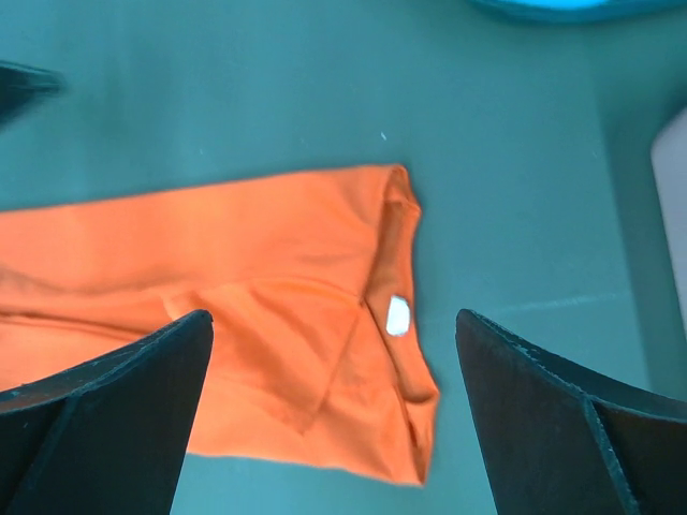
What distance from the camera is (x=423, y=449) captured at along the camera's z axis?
0.311 meters

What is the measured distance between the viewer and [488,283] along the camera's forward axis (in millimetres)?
308

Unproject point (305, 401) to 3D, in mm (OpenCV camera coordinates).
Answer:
(-30, 110, 330)

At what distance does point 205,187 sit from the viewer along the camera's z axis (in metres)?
0.370

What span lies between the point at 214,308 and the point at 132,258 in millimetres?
103

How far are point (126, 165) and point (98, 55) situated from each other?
4.58 inches

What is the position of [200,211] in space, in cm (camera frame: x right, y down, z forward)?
(-12.6, -4.3, 36.9)

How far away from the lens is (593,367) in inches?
11.36

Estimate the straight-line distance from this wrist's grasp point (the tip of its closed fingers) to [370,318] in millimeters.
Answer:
180

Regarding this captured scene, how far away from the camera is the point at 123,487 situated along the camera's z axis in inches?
3.48

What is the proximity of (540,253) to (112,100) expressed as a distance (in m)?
0.406

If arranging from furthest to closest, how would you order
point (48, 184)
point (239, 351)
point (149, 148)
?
point (48, 184) > point (149, 148) > point (239, 351)

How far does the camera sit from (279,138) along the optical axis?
0.354 meters

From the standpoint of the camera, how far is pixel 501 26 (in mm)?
307

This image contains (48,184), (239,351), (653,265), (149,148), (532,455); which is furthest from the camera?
(48,184)

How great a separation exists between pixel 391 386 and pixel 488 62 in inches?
9.89

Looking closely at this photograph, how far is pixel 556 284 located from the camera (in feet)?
0.971

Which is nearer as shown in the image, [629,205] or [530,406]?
[530,406]

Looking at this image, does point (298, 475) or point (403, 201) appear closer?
point (403, 201)

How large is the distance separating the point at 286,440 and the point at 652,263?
0.298 metres

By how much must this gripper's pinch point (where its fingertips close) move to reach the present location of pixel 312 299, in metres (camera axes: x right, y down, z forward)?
(-0.020, 0.011, 0.184)

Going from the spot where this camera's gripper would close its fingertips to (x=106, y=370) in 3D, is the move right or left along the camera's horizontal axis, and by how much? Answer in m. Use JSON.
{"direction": "left", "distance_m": 0.047}

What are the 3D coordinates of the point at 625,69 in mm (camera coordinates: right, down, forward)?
(194, -132, 285)

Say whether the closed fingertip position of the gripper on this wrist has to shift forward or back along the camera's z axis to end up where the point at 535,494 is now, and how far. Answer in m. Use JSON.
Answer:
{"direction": "back", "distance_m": 0.059}

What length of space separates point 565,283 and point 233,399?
0.898 ft

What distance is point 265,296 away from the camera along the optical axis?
341mm

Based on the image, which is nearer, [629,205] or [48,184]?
[629,205]
